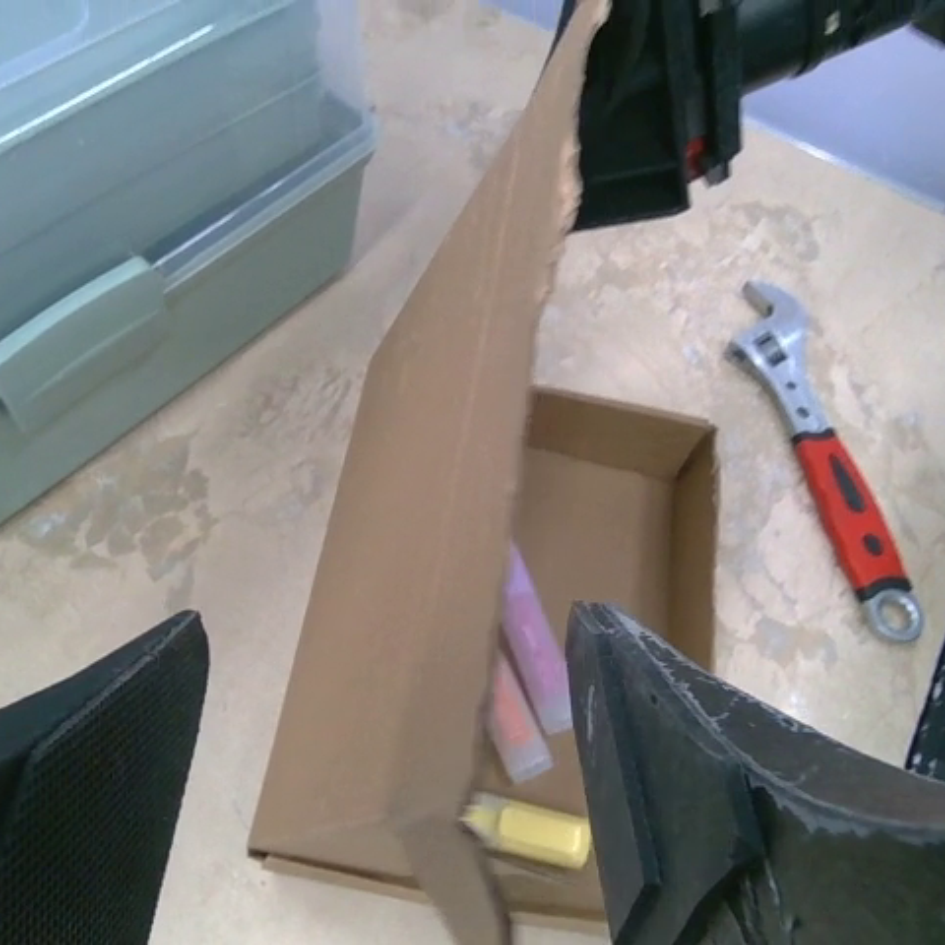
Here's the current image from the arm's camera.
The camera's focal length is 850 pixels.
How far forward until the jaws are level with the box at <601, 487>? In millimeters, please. 253 millimeters
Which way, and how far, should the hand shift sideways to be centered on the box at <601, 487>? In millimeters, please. Right 103 millimeters
